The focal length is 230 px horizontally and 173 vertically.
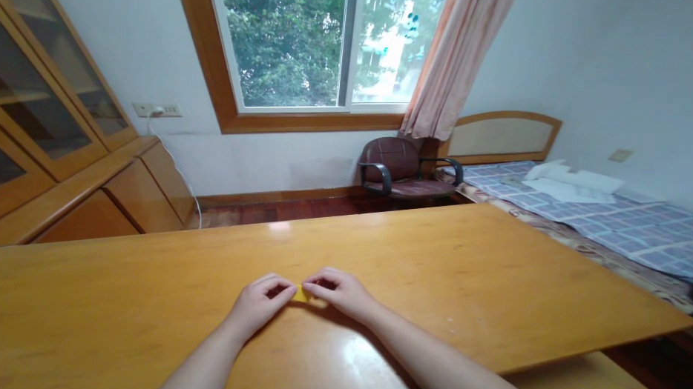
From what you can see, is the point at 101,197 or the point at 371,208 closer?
the point at 101,197

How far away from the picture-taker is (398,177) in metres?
1.894

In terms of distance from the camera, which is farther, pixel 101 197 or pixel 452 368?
pixel 101 197

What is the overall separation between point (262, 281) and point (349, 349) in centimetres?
19.5

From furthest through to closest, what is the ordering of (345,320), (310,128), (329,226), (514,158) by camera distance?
(514,158) → (310,128) → (329,226) → (345,320)

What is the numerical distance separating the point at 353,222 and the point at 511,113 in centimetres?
192.7

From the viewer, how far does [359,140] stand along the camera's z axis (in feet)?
6.407

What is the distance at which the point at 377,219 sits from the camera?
703 millimetres

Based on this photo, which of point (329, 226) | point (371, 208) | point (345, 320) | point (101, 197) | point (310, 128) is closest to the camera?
point (345, 320)

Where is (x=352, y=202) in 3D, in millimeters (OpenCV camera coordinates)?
(46, 97, 2039)

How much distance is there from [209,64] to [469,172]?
6.223 feet

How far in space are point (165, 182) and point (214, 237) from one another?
44.45 inches

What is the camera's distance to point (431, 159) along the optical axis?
77.96 inches

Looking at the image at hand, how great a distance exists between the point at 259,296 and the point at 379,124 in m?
1.811

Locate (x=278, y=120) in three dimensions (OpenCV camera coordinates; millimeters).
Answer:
(-472, -661, 1659)

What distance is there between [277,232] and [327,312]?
29.8 centimetres

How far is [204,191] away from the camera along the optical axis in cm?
181.5

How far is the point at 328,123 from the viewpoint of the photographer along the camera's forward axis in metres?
1.775

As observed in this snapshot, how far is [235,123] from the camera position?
1.580m

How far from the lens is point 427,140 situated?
194.4cm

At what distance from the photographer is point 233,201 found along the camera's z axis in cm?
191.2

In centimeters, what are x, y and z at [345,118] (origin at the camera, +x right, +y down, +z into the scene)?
(-1.6, -69.3, 176.2)
